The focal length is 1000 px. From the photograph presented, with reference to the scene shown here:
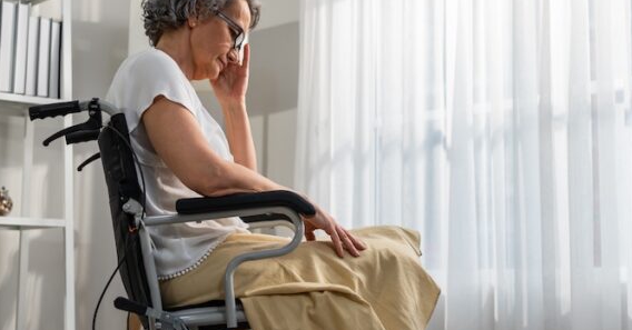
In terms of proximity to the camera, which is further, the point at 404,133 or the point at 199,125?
the point at 404,133

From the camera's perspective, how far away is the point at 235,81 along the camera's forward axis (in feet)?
7.55

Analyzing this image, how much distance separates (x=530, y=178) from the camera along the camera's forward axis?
8.25 ft

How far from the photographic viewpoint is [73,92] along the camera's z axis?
3413mm

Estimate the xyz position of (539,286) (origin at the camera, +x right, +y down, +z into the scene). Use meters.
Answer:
(0.56, 0.30, 2.47)

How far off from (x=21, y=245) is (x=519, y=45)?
1.64 metres

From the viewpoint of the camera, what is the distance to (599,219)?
2351 mm

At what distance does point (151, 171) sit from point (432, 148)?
3.71 ft

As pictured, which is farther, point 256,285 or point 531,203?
point 531,203

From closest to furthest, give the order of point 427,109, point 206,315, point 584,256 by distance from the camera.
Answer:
point 206,315 < point 584,256 < point 427,109

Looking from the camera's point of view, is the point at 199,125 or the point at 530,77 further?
the point at 530,77

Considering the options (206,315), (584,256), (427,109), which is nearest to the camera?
(206,315)

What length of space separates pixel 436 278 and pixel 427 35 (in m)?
0.71

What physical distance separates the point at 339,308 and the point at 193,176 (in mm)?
357

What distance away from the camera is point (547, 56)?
2.50m

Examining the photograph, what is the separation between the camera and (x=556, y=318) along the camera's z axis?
2391 millimetres

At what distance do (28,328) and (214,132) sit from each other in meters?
1.45

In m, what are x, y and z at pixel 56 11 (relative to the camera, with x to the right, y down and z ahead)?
(-0.87, -0.51, 3.39)

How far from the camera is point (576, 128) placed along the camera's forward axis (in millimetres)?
2396

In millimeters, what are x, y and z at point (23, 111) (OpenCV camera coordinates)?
(-916, -166, 3176)

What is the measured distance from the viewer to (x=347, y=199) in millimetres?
3108

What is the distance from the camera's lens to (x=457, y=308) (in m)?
2.65

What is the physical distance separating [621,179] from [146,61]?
44.6 inches
